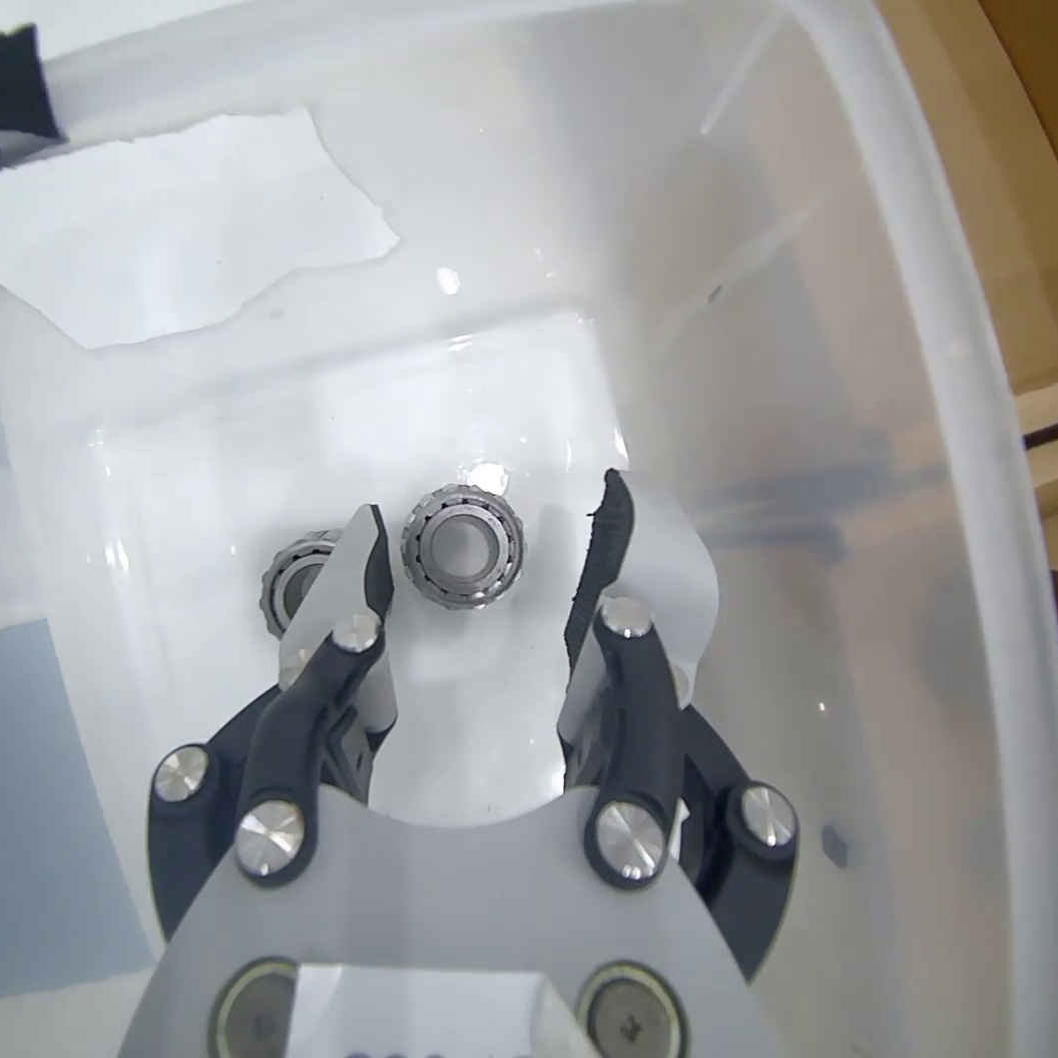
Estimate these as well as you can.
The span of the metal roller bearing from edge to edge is 4 cm.
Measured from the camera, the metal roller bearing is 14 cm away.
